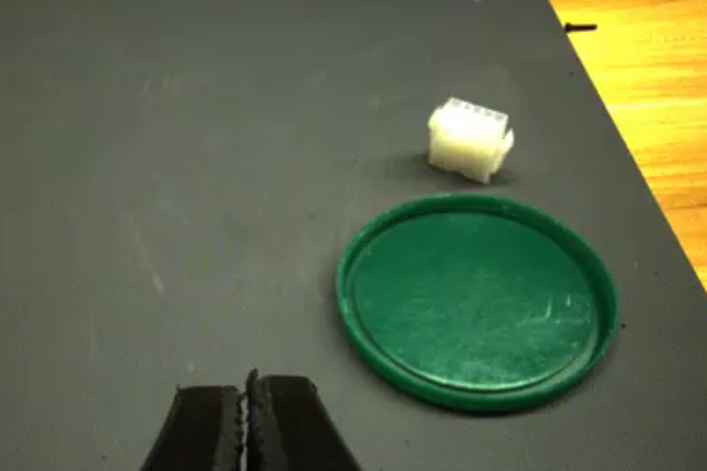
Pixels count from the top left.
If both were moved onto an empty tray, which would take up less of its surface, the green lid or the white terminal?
the white terminal
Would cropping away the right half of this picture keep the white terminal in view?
no
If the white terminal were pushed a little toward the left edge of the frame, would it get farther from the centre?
no
